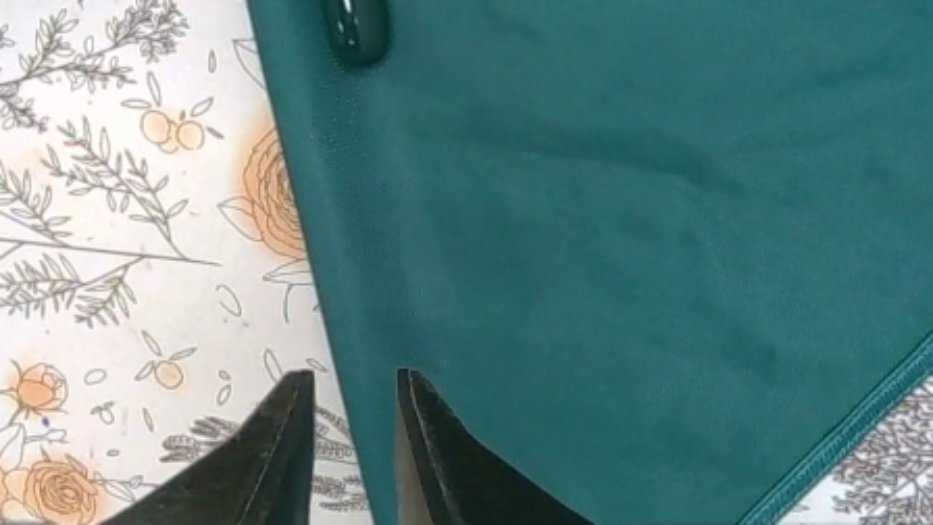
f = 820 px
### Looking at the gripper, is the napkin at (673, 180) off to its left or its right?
right

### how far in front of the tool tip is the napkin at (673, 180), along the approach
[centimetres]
7.5 centimetres

